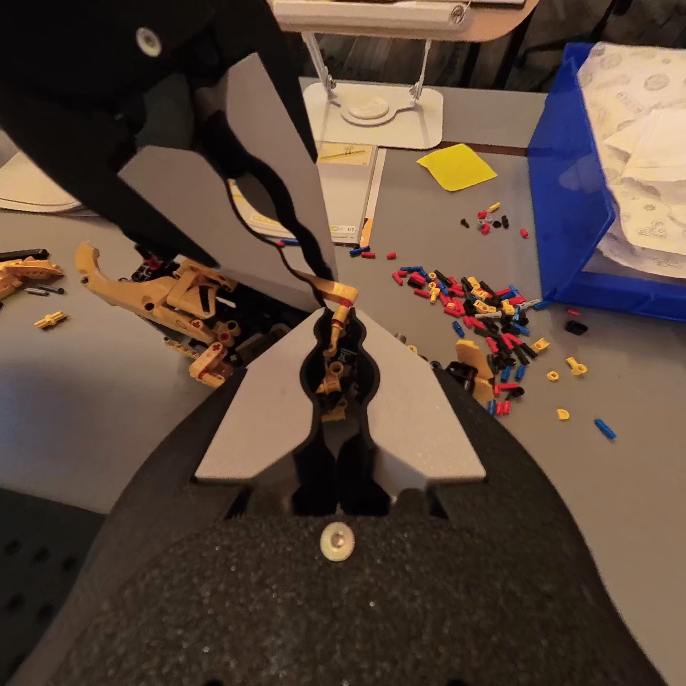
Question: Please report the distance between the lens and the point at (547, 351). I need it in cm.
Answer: 26.4

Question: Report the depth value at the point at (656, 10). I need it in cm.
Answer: 207.9

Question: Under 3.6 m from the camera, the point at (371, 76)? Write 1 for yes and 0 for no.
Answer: 1

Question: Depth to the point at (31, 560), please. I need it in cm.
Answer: 18.5

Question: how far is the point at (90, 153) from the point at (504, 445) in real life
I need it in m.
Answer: 0.140

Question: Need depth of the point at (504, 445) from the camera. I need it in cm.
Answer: 7.0

